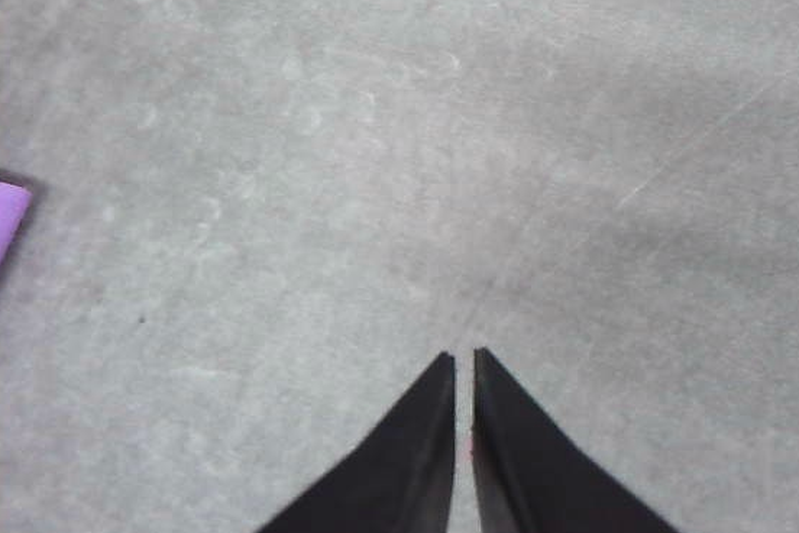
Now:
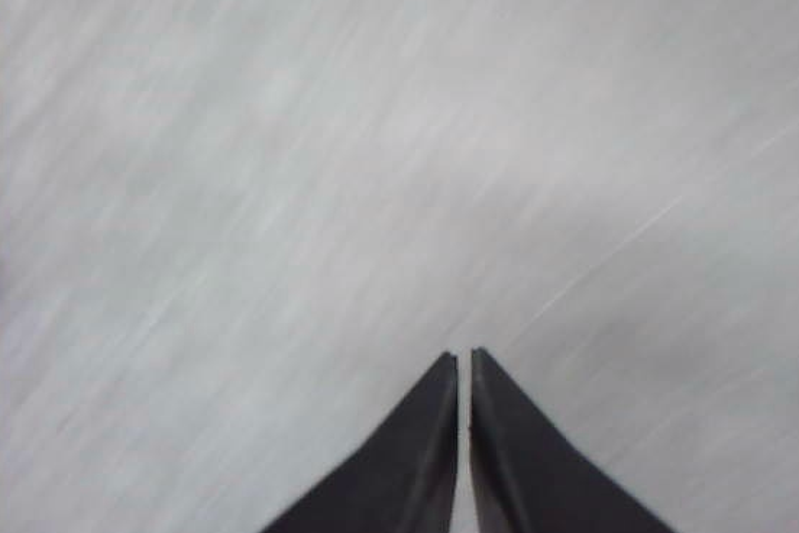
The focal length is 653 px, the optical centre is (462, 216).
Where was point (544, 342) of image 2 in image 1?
[622, 246]
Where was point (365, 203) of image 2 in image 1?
[413, 93]
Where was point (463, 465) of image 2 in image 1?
[534, 383]
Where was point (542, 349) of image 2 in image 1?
[619, 254]
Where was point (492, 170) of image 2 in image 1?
[558, 45]
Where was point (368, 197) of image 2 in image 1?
[416, 86]
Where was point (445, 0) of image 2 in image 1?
out of view
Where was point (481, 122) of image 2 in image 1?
out of view
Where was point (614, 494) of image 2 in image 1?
on the gripper
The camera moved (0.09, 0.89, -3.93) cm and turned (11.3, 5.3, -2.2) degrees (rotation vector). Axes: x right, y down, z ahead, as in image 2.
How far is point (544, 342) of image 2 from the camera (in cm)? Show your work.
Same point in image 1: (622, 246)
Lens distortion: small
With the camera's turn undone = (622, 246) rotated by (-11.3, -5.3, 2.2) degrees = (559, 381)
Disparity in y = 381 - 342 = 39 px
Pixels from centre = 381 - 216 = 165 px
Depth = (focal length × move down - pixels from centre × move ahead) / disparity = (653 × 0.89 - 165 × (-3.93)) / 39 = (581.17 - (-648.45)) / 39 = 1229.62 / 39 = 31.5 cm
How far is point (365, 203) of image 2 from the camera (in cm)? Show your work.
Same point in image 1: (413, 93)
Lens distortion: small
With the camera's turn undone = (413, 93) rotated by (-11.3, -5.3, 2.2) degrees = (355, 220)
Disparity in y = 220 - 203 = 17 px
Pixels from centre = 220 - 216 = 4 px
Depth = (focal length × move down - pixels from centre × move ahead) / disparity = (653 × 0.89 - 4 × (-3.93)) / 17 = (581.17 - (-15.72)) / 17 = 596.89 / 17 = 35.1 cm
